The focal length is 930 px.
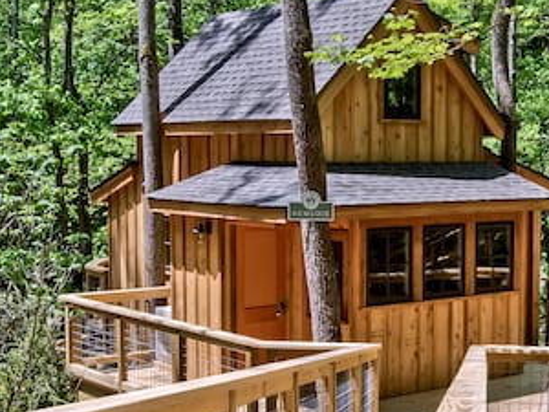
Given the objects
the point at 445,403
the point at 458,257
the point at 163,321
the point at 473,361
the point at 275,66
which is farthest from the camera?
the point at 275,66

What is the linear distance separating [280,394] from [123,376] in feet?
18.6

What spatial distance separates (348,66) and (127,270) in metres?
6.56

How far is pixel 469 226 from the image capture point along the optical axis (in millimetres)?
11449

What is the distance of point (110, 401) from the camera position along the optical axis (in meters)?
3.14

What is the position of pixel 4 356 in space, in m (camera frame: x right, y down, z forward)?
(-2.81, 1.57, 9.97)

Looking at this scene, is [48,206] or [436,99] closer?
[48,206]

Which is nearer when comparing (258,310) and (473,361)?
(473,361)

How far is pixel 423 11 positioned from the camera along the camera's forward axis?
1312 centimetres

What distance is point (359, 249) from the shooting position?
10.6 m

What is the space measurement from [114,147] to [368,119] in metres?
11.9

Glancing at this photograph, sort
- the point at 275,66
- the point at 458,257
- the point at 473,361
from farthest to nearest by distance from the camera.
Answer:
the point at 275,66, the point at 458,257, the point at 473,361

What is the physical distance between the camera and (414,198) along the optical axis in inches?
422

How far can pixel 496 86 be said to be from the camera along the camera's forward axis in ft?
46.8

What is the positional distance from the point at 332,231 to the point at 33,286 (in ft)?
11.2

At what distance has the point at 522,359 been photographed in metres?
7.35

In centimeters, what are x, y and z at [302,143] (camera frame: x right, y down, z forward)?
(29, -63, 946)

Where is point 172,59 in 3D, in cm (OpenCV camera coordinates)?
(-188, -272, 1758)

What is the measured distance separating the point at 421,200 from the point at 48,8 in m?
14.9

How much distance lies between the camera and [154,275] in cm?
1406

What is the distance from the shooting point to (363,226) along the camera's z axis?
10.6 m

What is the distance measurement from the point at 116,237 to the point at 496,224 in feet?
25.2

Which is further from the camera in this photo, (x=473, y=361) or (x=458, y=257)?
(x=458, y=257)
